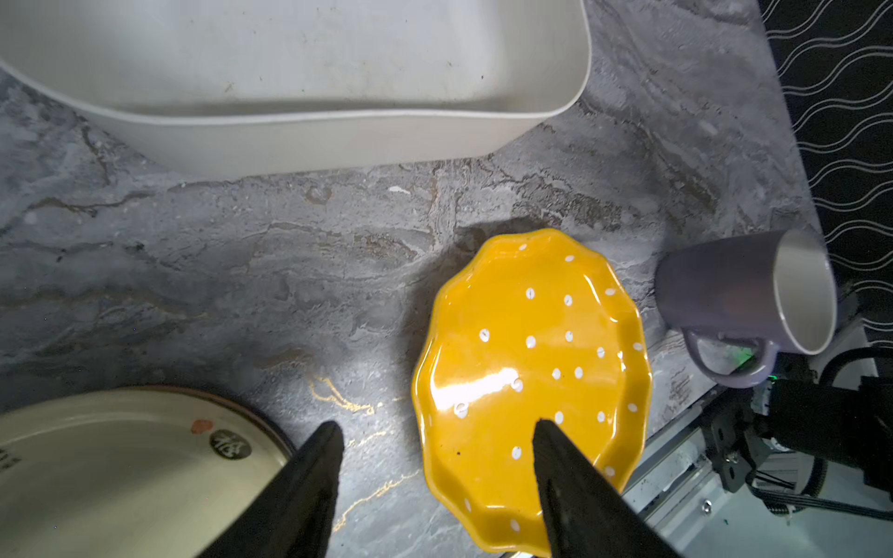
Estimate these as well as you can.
1. If the camera were rotated 180 degrees about its viewing axis, would the lavender mug appear to the left of the gripper?
yes
2. Seen from the wrist camera, should the robot steer its gripper right or left to approach the lavender mug?
right
